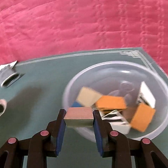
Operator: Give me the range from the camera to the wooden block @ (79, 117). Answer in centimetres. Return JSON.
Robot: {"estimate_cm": 10.1}
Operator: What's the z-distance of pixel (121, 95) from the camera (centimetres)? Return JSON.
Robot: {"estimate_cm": 22.7}
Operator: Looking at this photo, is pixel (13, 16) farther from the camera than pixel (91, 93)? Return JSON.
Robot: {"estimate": true}
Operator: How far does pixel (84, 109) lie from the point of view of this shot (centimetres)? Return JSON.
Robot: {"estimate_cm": 11.4}
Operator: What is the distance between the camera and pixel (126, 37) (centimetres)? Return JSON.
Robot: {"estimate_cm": 42.5}
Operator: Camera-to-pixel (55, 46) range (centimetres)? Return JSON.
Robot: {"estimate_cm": 46.7}
